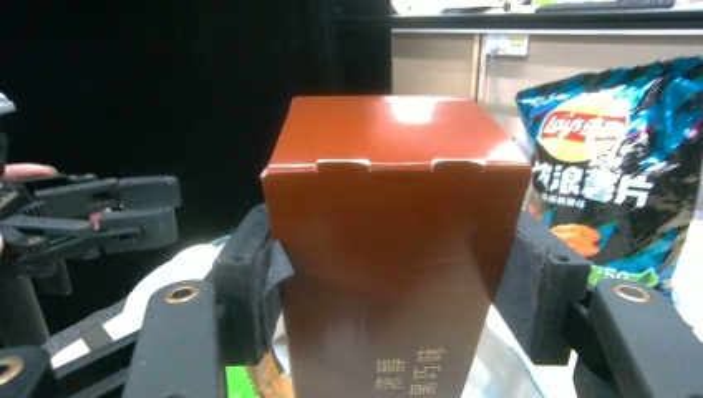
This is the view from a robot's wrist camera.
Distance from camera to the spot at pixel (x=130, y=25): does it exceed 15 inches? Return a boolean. True
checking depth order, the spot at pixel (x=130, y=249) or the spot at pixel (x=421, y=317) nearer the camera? spot at pixel (x=421, y=317)
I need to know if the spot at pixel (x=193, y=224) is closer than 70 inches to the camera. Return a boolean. True
